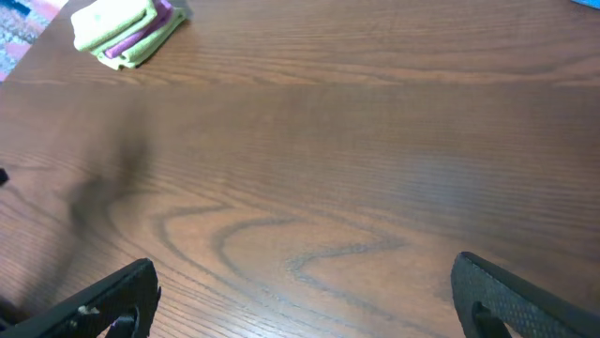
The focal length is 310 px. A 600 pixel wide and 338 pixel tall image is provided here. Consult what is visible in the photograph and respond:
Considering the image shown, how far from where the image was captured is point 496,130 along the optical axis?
0.290m

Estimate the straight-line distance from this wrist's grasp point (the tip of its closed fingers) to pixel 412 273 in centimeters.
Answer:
20.3

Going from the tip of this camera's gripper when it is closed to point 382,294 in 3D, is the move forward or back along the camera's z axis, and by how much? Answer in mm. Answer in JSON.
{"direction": "forward", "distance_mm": 168}

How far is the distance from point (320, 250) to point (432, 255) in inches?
4.00

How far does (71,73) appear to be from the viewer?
0.649 meters

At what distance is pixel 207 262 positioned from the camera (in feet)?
1.099

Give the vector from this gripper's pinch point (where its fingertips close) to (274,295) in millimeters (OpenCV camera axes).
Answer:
(-22, 89, 200)

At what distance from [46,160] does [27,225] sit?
0.124 meters

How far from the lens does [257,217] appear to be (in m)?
0.338

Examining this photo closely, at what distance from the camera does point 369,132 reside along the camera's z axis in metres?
0.336

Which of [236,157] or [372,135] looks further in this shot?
[236,157]

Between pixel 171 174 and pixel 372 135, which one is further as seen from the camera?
pixel 171 174

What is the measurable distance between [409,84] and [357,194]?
5.67 inches

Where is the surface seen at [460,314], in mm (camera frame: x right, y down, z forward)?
(49, 44, 91)

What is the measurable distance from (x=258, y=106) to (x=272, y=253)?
19.8 cm

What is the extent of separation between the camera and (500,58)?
1.053ft

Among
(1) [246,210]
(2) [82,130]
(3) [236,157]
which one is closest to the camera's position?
(1) [246,210]

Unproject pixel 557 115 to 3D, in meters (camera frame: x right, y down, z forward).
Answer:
(0.239, -0.048, 0.277)

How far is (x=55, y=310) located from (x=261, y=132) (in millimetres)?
335

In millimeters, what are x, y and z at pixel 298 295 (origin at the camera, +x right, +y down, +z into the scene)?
(1, 120, 286)

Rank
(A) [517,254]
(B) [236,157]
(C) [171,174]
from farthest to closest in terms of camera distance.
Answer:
(C) [171,174]
(B) [236,157]
(A) [517,254]

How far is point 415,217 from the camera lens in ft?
0.921

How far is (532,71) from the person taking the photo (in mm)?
302

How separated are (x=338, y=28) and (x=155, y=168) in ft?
1.068

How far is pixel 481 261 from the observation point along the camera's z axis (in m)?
0.084

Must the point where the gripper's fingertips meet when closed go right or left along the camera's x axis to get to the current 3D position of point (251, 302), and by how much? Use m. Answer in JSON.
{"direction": "left", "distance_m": 0.045}
